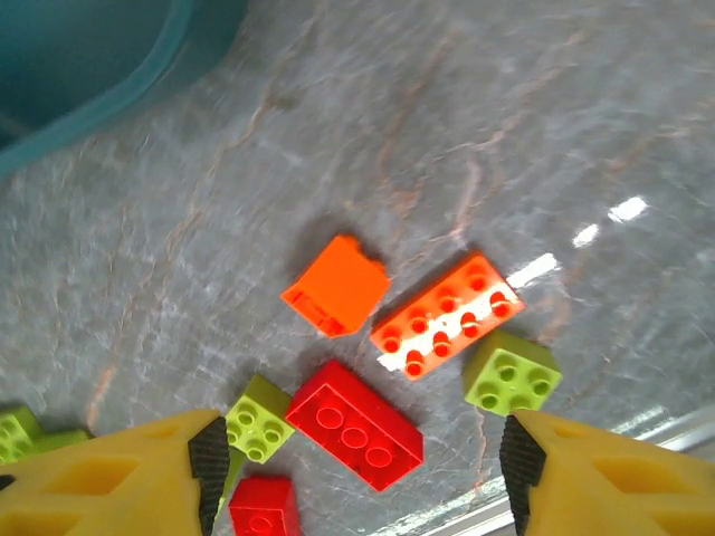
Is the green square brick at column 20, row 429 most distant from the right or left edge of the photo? right
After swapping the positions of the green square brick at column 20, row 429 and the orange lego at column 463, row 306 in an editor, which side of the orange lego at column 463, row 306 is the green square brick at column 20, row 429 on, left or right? right
